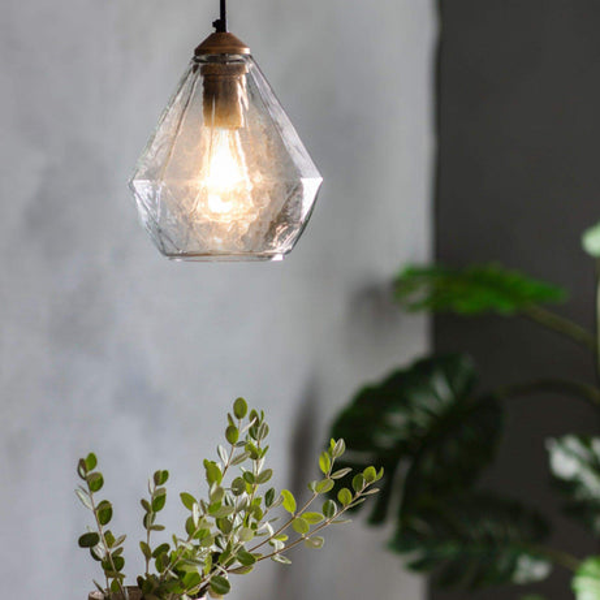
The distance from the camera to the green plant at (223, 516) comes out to 1.56 metres.
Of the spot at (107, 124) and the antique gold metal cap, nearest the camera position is the antique gold metal cap.
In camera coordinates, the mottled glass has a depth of 1.59 metres.
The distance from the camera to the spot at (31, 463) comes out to 1.90 metres.
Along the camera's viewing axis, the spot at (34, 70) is 1.90 metres out.
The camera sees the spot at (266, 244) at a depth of 1.61 metres.
